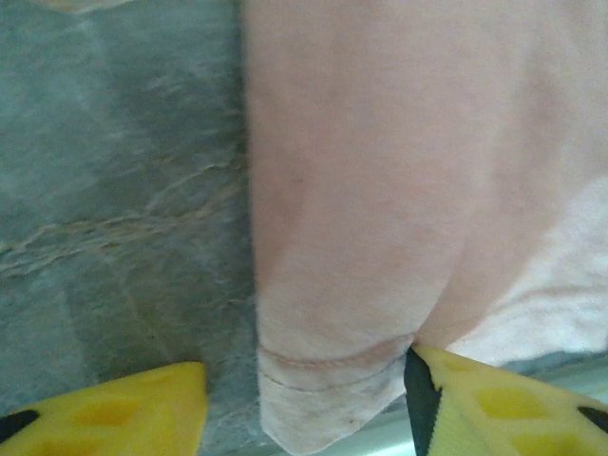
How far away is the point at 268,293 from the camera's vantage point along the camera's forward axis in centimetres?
8.8

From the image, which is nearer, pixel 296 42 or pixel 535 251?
pixel 296 42

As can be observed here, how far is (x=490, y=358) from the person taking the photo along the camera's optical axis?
4.74 inches

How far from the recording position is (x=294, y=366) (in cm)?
9.4

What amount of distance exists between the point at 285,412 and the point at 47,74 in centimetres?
9.3

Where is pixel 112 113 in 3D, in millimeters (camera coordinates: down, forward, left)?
(-21, 69, 35)

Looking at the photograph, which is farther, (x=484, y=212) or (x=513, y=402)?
(x=484, y=212)

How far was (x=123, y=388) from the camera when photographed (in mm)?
69

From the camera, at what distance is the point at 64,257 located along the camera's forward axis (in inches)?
2.97

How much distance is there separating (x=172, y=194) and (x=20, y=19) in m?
0.037

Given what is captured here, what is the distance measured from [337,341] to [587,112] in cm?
8.5

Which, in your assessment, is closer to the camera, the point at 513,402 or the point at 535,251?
the point at 513,402

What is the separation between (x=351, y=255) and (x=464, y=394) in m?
0.036

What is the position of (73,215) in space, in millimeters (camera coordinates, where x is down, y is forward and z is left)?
(-3, 73, 44)

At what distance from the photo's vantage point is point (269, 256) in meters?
0.085

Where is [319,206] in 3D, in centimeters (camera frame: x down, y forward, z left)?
(-0.5, 8.1, -0.4)

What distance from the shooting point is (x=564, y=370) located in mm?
136

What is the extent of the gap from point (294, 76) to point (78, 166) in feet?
0.145

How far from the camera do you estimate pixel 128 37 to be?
0.215 ft

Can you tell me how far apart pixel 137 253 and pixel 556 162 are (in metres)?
0.106

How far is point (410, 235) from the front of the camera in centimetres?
8.8
